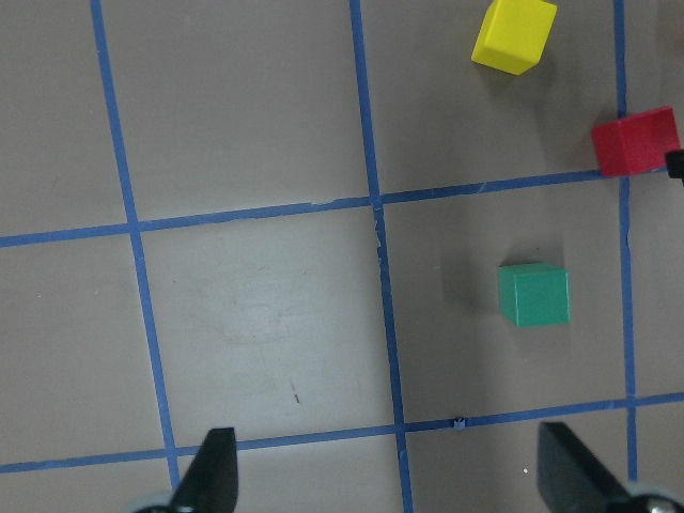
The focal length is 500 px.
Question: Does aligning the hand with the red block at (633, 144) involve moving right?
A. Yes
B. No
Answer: A. Yes

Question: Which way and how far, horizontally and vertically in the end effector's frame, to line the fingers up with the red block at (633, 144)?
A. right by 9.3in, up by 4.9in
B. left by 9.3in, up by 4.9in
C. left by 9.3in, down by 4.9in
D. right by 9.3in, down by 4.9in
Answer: A. right by 9.3in, up by 4.9in

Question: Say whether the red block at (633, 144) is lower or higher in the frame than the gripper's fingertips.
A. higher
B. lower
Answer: A. higher

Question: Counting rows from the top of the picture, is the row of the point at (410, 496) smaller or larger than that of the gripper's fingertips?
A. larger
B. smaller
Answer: A. larger

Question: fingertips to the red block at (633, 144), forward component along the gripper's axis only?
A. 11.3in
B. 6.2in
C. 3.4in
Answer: A. 11.3in

